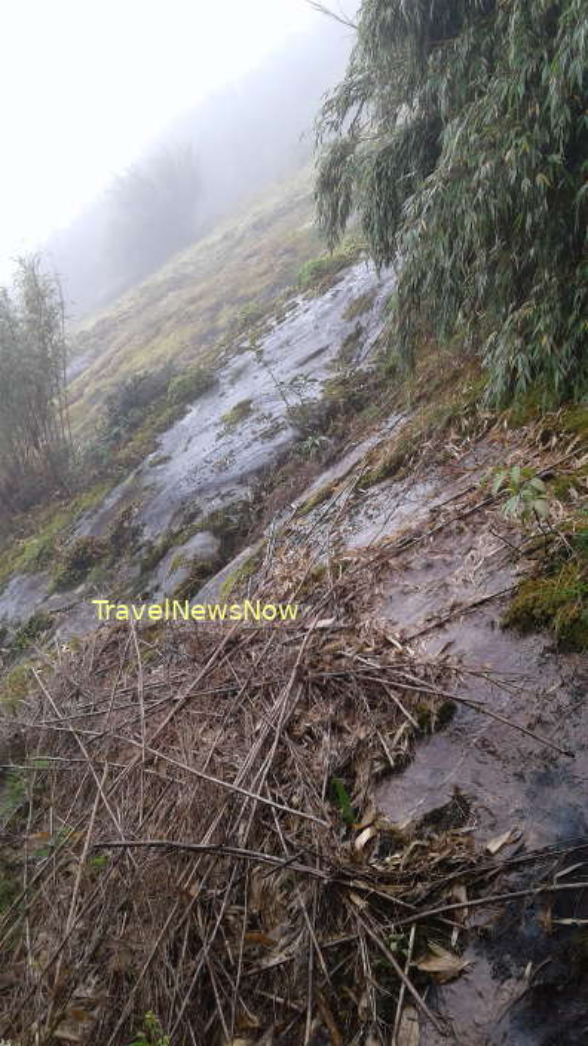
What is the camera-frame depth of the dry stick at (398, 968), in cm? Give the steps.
Opposite edges: (356, 911), (441, 1032)
Real size across the view ≈ 39.1 cm
Apparent size = √((441 − 356)² + (1032 − 911)²) = 148 px
Focal length ≈ 610 px
Distance = focal length × real size / apparent size = 610 × 39.1 / 148 = 161.2 cm
